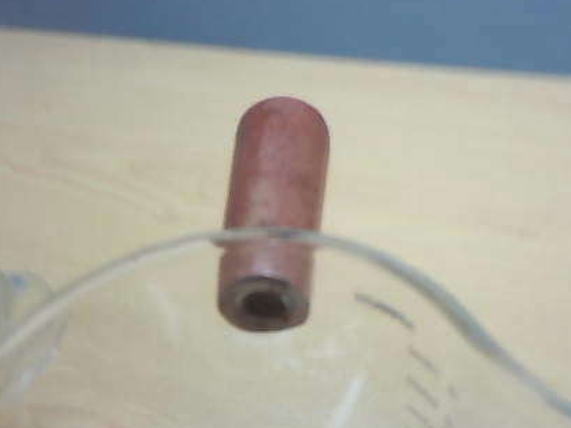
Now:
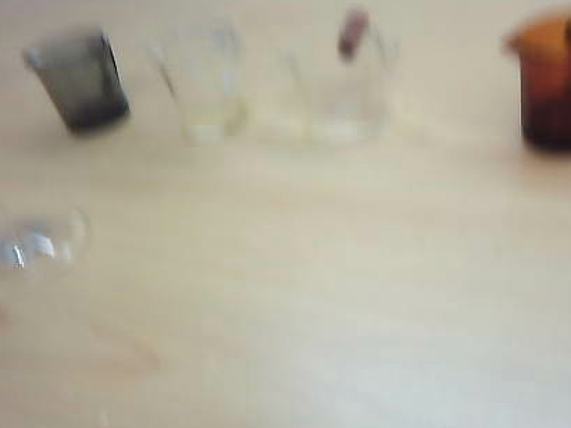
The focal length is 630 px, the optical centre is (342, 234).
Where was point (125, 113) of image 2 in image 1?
out of view
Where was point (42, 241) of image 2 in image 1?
out of view
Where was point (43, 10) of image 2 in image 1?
out of view
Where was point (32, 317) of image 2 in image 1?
out of view
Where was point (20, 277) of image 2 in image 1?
out of view
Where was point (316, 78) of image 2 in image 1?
[236, 397]
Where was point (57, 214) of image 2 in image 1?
out of view
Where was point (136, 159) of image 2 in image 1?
out of view
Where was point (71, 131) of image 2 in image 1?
out of view
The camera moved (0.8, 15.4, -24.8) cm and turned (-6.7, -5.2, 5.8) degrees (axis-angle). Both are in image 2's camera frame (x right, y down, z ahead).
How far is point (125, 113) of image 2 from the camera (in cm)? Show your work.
In image 1: out of view, so can't triangulate
Depth by eye ≈ 49.2 cm
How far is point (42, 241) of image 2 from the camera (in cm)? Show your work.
In image 1: out of view, so can't triangulate
Depth by eye ≈ 37.5 cm
